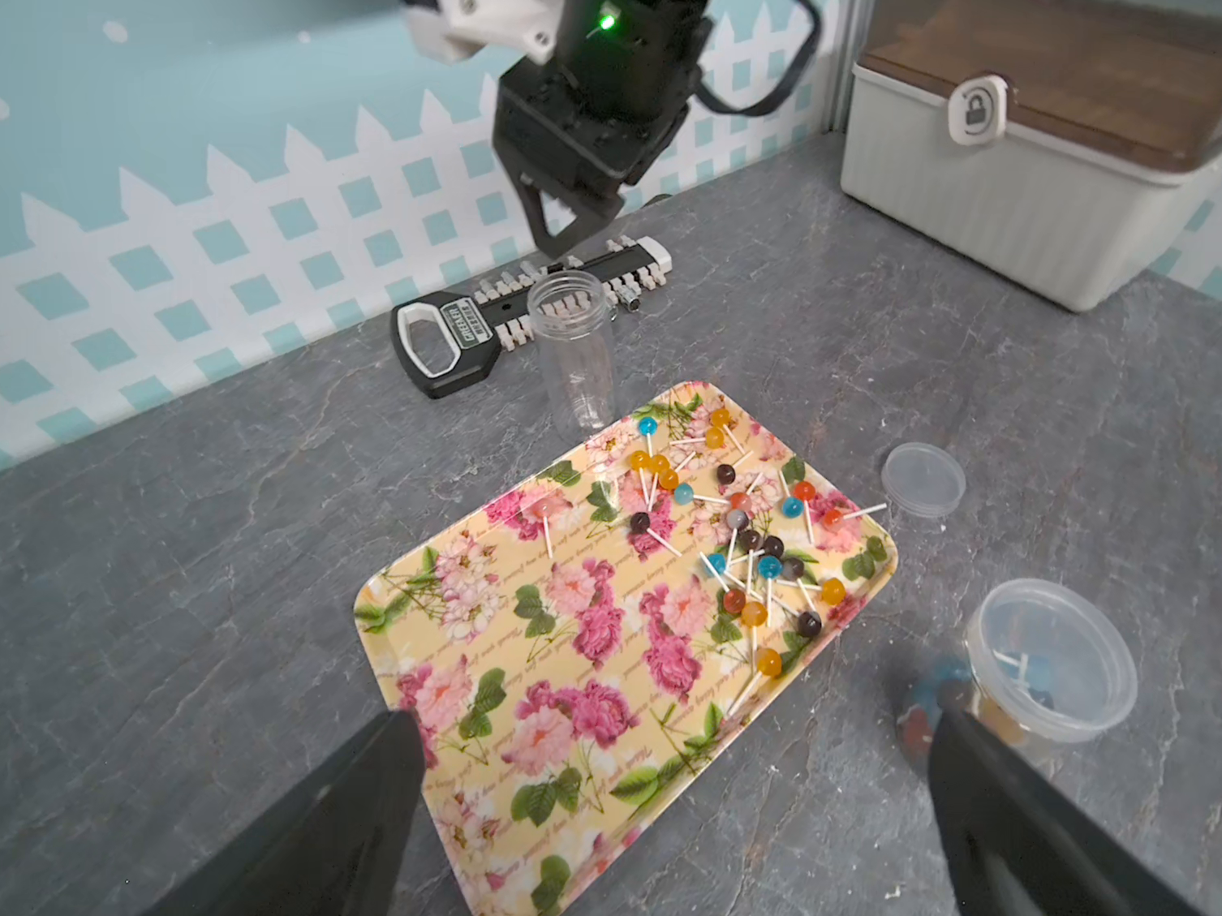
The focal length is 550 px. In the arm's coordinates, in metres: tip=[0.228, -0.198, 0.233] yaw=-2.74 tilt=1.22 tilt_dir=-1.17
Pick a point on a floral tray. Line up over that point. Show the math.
Floral tray: at (570, 673)
Going straight down, the gripper lands at: (667, 894)
Error right in the picture ≈ -0.057 m
Error up in the picture ≈ 0.096 m
Picture right, in the arm's axes = (cos(yaw), sin(yaw)) = (cos(-2.74), sin(-2.74)) = (-0.920, -0.391)
Picture up, in the arm's axes = (-sin(yaw), cos(yaw)) = (0.391, -0.920)
Move = error right × picture right + error up × picture up = -0.057 × (-0.920, -0.391) + 0.096 × (0.391, -0.920) = (0.090, -0.066) m
New position = tip + move = (0.228, -0.198) + (0.090, -0.066) = (0.318, -0.264) m
Length of the move = √(0.090² + (-0.066)²) = 0.112 m
Already lined up (within 0.02 m)? 0.112 ≥ 0.02, so no
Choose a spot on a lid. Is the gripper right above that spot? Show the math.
Lid: at (922, 475)
Going straight down, the gripper lands at: (667, 894)
Error right in the picture ≈ 0.186 m
Error up in the picture ≈ 0.223 m
Picture right, in the arm's axes = (cos(yaw), sin(yaw)) = (cos(-2.74), sin(-2.74)) = (-0.920, -0.391)
Picture up, in the arm's axes = (-sin(yaw), cos(yaw)) = (0.391, -0.920)
Move = error right × picture right + error up × picture up = 0.186 × (-0.920, -0.391) + 0.223 × (0.391, -0.920) = (-0.084, -0.278) m
New position = tip + move = (0.228, -0.198) + (-0.084, -0.278) = (0.144, -0.476) m
Length of the move = √((-0.084)² + (-0.278)²) = 0.290 m
Lined up (within 0.02 m)? 0.290 ≥ 0.02, so no
